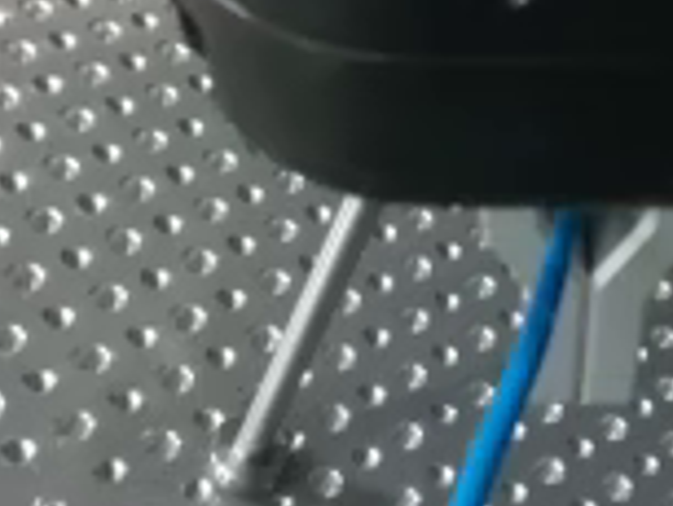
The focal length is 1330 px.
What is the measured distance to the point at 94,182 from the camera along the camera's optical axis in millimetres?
367

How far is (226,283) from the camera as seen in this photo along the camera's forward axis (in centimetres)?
35.7

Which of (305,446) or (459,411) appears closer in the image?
(305,446)

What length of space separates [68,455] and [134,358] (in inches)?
1.29

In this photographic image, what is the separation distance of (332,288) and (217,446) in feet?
0.23

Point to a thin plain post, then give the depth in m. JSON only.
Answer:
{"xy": [292, 341], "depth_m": 0.282}

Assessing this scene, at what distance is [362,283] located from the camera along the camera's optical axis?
37.2 centimetres

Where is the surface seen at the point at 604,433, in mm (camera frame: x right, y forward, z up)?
(75, 367, -51)

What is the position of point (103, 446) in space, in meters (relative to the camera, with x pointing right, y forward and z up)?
(-0.053, 0.313, -0.045)

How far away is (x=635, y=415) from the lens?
1.214ft

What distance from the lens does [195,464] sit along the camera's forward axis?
318mm

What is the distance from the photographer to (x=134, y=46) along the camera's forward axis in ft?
1.34

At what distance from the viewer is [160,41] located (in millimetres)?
414

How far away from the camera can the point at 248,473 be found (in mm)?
313

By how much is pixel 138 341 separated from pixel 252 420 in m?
0.05

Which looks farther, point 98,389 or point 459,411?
point 459,411

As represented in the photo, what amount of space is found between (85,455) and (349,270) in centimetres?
8.5
